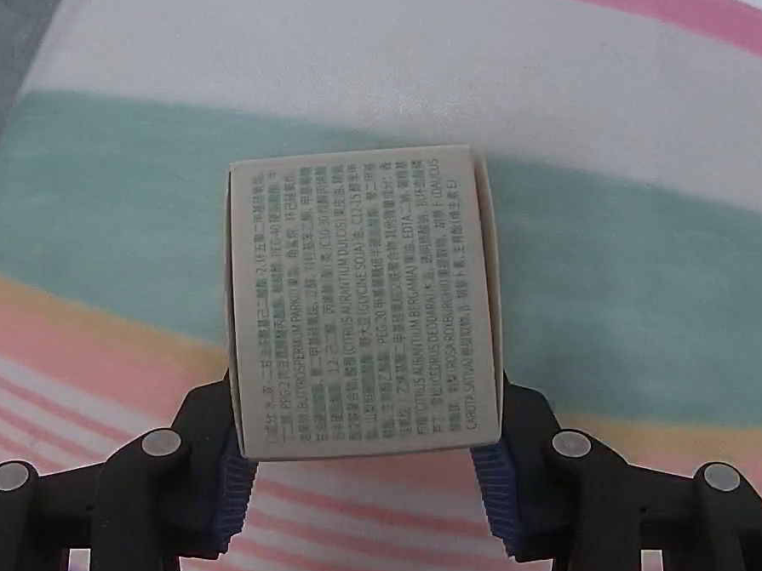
Q: Distance of the beige printed carton @ (362,306) from the lens?
A: 3.3 inches from the camera.
Q: Is the beige printed carton @ (362,306) small enough across to fit a 1 inch opening? Answer yes or no.
A: No
Q: Estimate the camera's range to the striped cloth @ (451,64).
A: It's about 7.5 inches away.
